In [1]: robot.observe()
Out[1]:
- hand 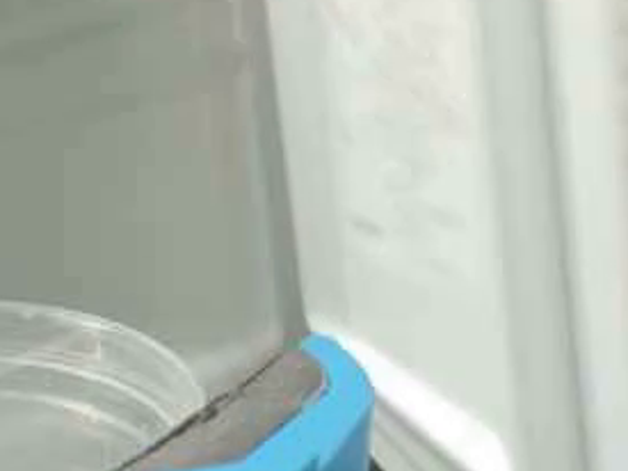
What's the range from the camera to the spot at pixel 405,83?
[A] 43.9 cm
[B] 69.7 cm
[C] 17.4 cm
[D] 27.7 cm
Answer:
D
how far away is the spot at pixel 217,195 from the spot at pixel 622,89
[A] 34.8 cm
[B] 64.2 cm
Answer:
A
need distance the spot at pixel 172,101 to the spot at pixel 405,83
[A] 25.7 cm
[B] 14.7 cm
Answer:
A
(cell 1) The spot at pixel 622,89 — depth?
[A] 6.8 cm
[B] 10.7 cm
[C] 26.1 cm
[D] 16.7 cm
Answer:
D
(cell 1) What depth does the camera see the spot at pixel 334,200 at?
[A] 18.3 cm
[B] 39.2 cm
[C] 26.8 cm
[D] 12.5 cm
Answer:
B
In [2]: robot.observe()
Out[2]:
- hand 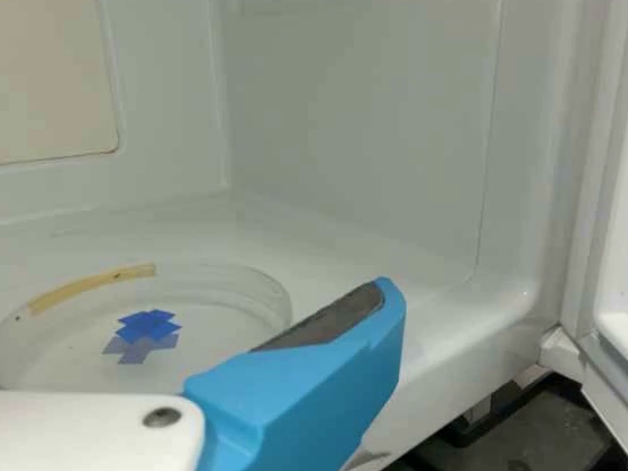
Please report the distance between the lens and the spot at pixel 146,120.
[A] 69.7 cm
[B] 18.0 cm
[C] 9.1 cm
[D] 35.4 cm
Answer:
D
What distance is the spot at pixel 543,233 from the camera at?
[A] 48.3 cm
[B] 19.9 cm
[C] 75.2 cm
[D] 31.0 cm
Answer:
B
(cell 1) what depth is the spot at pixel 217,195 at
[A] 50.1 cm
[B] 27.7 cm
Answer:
A
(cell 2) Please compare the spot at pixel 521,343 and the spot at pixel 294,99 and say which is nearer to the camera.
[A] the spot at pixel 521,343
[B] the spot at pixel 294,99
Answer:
A
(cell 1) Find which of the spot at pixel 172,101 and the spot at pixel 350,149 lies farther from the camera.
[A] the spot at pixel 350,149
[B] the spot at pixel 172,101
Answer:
B
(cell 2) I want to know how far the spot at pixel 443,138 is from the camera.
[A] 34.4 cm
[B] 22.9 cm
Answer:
B
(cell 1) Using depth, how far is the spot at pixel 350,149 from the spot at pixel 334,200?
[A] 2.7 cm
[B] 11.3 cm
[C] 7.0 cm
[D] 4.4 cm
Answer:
D
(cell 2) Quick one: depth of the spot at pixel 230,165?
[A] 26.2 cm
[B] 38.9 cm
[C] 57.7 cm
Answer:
B
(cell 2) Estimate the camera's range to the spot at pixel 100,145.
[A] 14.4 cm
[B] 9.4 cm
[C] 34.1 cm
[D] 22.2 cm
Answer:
C
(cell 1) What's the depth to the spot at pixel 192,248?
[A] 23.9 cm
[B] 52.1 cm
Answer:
B
